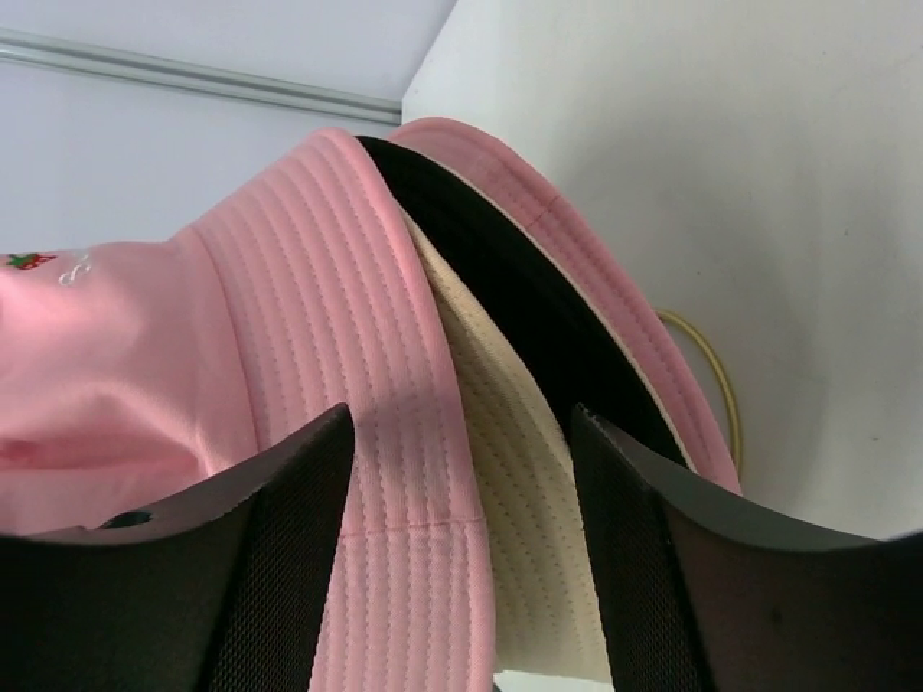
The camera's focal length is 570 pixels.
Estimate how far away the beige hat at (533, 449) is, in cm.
16.4
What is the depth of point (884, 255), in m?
0.202
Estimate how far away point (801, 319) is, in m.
0.233
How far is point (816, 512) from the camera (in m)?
0.224
